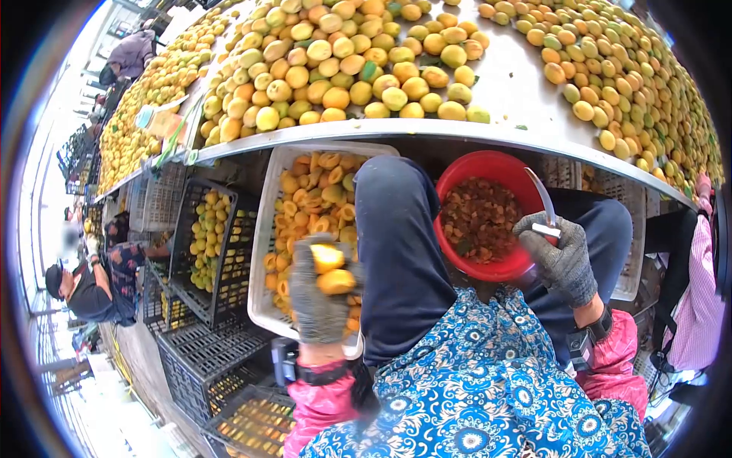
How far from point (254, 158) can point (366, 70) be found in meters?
0.727

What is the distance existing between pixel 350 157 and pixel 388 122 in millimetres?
239

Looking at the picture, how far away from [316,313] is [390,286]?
0.124m

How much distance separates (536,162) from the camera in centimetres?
66.1

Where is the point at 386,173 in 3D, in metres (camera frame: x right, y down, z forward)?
(0.016, -0.095, 0.306)

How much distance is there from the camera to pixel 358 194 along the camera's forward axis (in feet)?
1.072

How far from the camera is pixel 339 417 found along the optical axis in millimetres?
270

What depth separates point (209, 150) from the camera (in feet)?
1.363

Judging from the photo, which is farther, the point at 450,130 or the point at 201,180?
the point at 201,180

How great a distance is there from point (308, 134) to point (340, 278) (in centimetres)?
25.2

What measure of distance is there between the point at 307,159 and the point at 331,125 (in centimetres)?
28.9

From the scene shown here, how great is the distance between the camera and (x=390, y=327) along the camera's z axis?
1.177 ft

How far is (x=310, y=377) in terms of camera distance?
263 mm

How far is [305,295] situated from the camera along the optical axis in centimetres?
24.6

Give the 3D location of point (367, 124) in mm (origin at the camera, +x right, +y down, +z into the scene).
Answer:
(-12, -189, 338)

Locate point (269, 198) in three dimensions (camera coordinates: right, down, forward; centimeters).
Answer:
(-28.7, -12.3, 58.9)

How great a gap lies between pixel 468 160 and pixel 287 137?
399mm

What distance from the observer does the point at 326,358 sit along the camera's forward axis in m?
0.269

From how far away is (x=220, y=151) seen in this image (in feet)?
1.326
